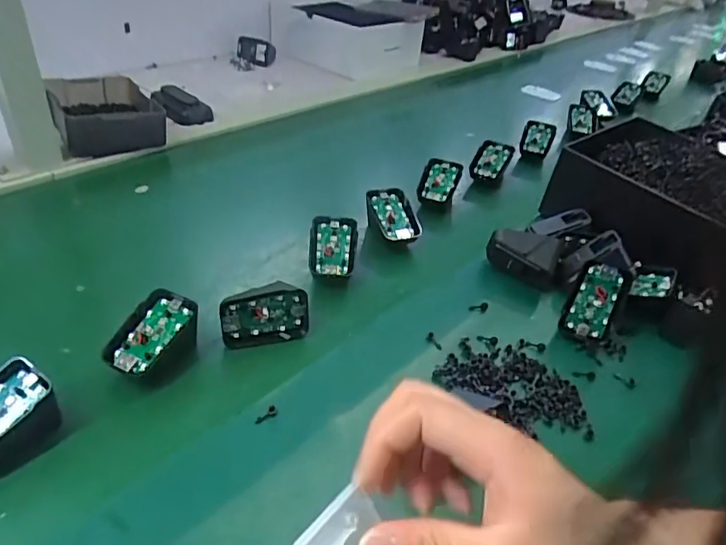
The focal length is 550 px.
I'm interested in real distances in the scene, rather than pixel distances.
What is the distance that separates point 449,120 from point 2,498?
33.38 inches

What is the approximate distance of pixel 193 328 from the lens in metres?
0.415

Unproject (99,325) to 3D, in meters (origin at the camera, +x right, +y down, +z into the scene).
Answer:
(-0.320, 0.064, 0.661)

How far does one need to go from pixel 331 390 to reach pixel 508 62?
103.5 centimetres

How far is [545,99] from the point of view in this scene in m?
1.075

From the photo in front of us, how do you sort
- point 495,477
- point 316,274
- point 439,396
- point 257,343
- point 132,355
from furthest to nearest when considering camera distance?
point 316,274 → point 257,343 → point 132,355 → point 439,396 → point 495,477

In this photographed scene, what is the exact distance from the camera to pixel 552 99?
3.533 ft

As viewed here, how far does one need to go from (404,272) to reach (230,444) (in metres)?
0.249

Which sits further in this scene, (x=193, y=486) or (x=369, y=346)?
(x=369, y=346)

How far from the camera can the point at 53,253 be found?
609mm

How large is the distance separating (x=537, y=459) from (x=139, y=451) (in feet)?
0.841

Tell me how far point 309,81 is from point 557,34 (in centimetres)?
74.4

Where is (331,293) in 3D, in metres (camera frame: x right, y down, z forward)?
(-0.029, 0.019, 0.488)

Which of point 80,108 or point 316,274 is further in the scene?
point 80,108

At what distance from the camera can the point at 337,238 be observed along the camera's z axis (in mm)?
523

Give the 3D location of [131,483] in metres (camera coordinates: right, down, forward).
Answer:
(-0.142, 0.129, 0.335)

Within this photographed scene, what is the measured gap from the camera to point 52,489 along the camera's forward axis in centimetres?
32.8

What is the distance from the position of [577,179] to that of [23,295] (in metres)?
0.633

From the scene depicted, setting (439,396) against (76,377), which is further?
(76,377)

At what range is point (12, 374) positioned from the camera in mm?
353

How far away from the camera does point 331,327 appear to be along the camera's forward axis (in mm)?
459

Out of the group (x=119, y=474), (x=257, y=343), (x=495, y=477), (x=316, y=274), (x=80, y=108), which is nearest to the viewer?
(x=495, y=477)

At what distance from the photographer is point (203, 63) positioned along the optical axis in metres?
0.957
